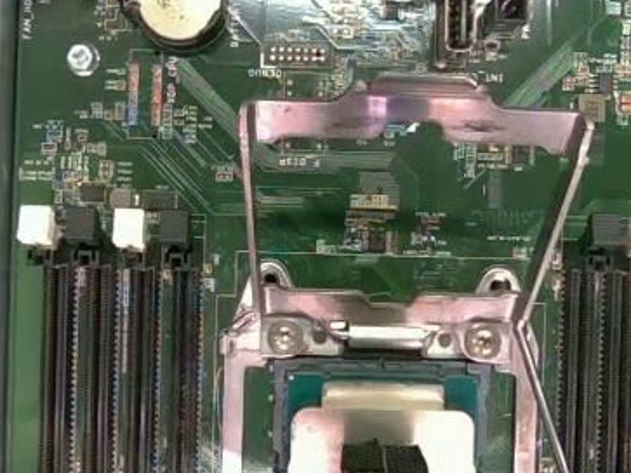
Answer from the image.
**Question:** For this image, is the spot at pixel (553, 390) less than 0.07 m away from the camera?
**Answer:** No.

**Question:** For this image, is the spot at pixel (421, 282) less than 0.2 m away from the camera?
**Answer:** Yes.

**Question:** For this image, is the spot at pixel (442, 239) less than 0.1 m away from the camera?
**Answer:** No.

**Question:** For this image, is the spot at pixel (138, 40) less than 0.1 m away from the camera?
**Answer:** No.

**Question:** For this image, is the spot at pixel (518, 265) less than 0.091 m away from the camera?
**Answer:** No.

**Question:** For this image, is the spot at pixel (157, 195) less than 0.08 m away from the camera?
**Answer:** No.

